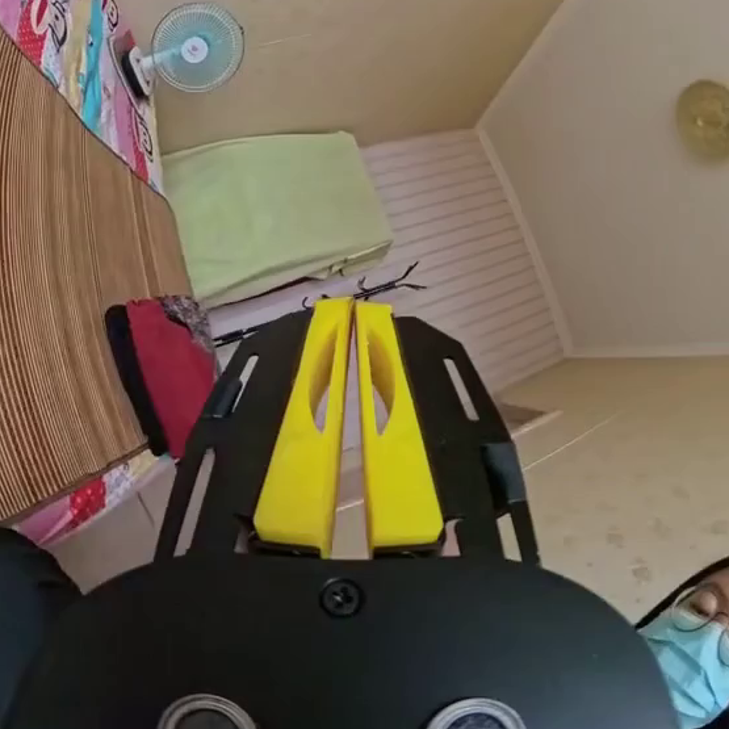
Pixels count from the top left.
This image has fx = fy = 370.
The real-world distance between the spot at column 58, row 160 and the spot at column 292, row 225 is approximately 2.011 m.
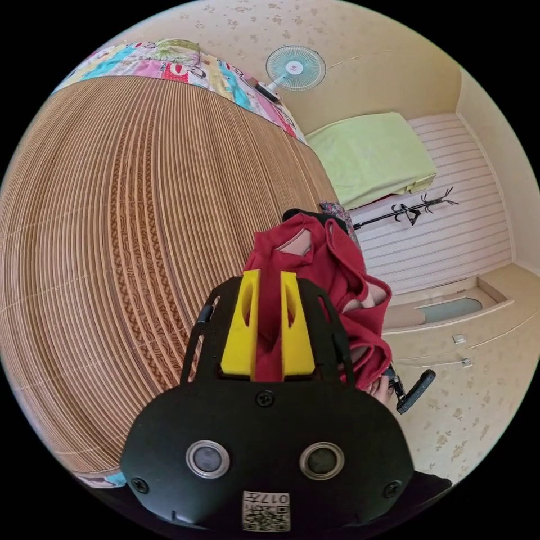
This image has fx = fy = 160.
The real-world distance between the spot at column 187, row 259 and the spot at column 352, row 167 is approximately 2.188 m.
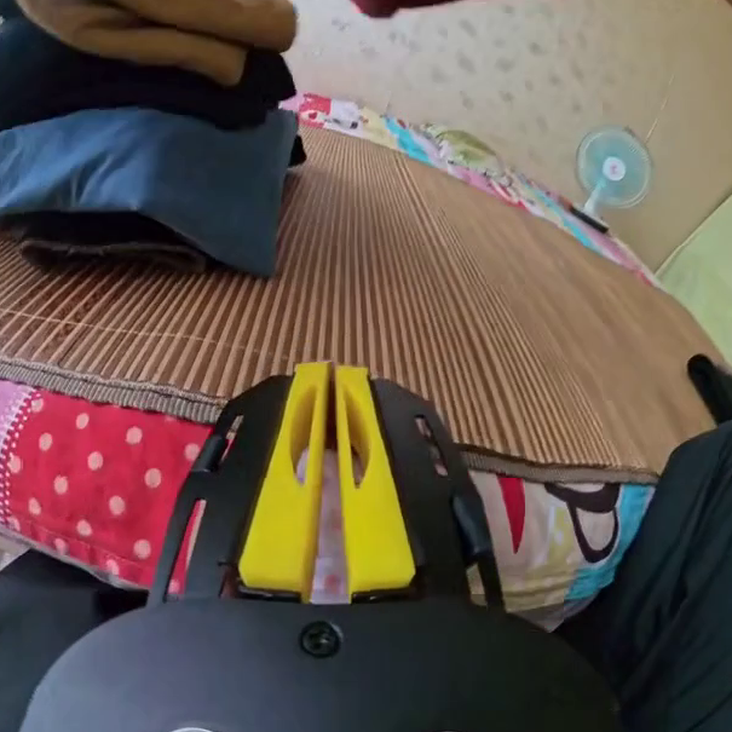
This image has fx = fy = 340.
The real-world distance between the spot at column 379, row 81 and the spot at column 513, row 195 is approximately 1.010 m.
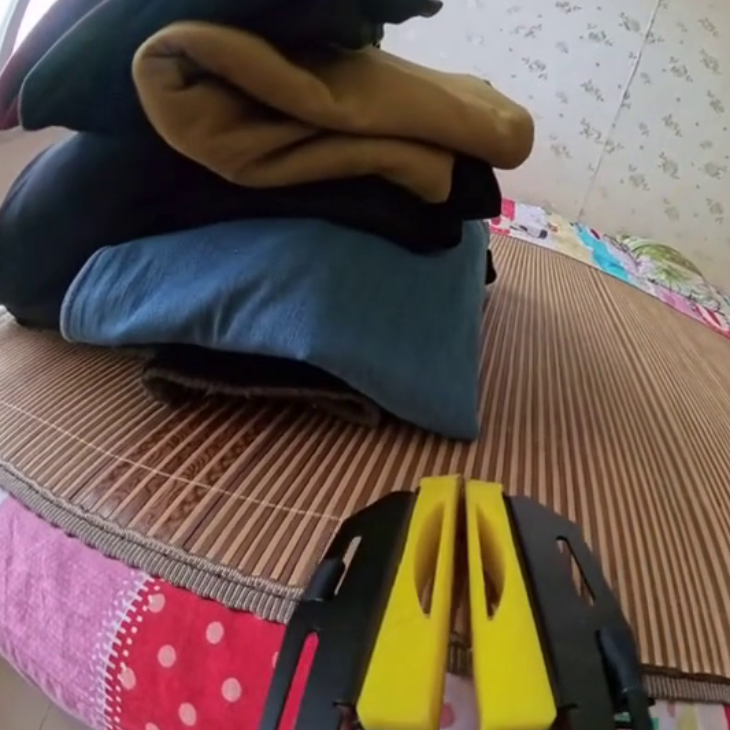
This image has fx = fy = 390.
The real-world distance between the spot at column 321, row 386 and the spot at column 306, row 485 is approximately 0.066 m.
